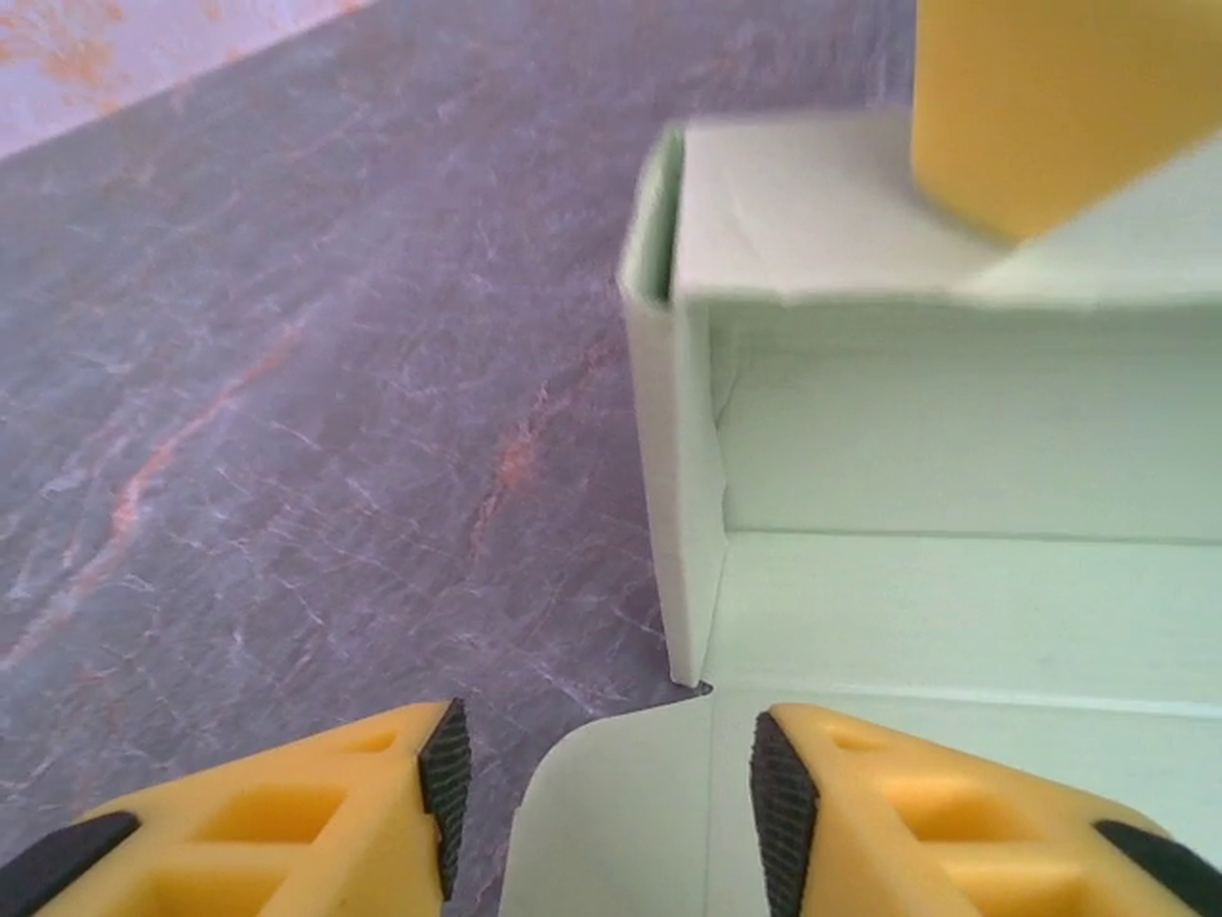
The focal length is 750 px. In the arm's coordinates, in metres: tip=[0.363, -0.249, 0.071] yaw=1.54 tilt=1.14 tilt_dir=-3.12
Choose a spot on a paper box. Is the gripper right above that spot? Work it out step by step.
Paper box: at (930, 440)
Spot straight below the gripper: (650, 850)
Error right in the image ≈ 0.061 m
Error up in the image ≈ 0.065 m
Image right, in the arm's axes = (cos(yaw), sin(yaw)) = (cos(1.54), sin(1.54)) = (0.031, 1.000)
Image up, in the arm's axes = (-sin(yaw), cos(yaw)) = (-1.000, 0.031)
Move = error right × image right + error up × image up = 0.061 × (0.031, 1.000) + 0.065 × (-1.000, 0.031) = (-0.063, 0.063) m
New position = tip + move = (0.363, -0.249) + (-0.063, 0.063) = (0.300, -0.186) m
Distance to move = √((-0.063)² + 0.063²) = 0.089 m
Lined up (within 0.02 m)? 0.089 ≥ 0.02, so no
